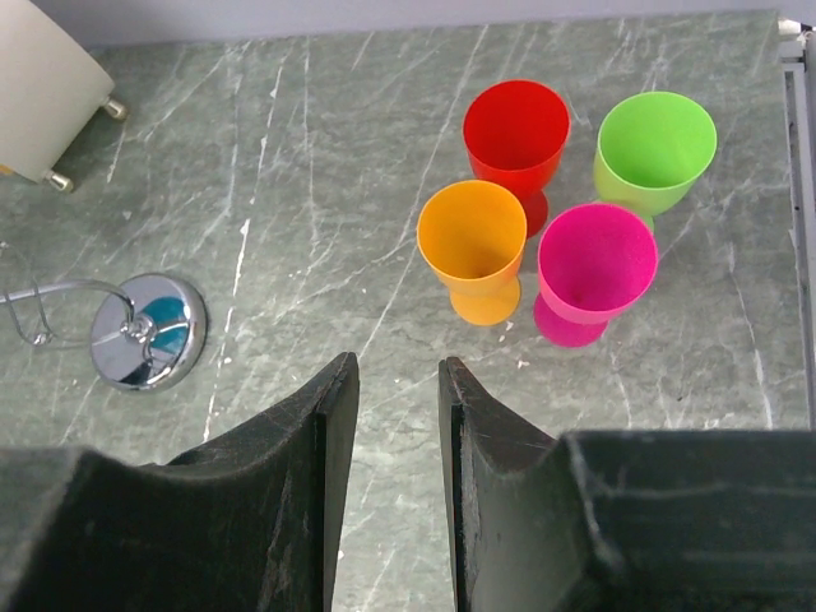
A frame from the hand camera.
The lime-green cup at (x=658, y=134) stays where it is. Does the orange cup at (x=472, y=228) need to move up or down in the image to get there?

up

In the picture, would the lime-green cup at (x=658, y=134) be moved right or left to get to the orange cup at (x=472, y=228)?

left

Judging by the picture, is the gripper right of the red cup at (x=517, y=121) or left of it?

left

